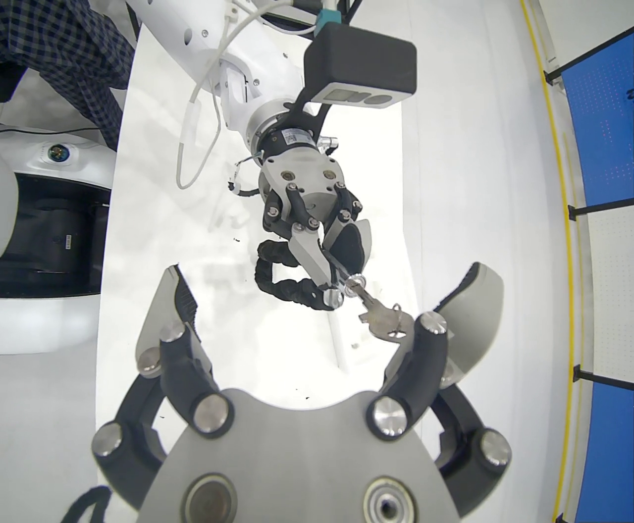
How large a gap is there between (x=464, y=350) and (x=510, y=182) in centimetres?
232.7

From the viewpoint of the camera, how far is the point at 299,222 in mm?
185

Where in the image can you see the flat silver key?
(379, 316)

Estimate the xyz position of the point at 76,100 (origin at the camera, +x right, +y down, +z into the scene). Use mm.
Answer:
(-625, -409, 583)

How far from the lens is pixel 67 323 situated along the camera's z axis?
56.2 centimetres

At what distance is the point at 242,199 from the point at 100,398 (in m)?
0.41

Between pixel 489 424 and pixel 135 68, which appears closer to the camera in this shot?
pixel 135 68

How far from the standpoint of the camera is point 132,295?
38.9 centimetres

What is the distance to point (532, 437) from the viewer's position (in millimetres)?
1600

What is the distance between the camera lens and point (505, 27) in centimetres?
199.5

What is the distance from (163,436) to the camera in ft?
1.27

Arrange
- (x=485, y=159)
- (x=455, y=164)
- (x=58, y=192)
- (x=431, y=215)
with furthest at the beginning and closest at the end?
(x=485, y=159)
(x=455, y=164)
(x=431, y=215)
(x=58, y=192)

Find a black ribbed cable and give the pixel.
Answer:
(280,288)

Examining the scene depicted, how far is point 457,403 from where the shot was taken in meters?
0.08

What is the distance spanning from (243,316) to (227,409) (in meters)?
0.41

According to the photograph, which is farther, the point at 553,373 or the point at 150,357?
the point at 553,373

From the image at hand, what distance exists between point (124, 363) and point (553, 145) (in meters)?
3.40

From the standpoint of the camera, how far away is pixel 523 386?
62.78 inches

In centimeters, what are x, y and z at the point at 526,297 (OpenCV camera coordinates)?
(165.1, 34.5, 167.8)
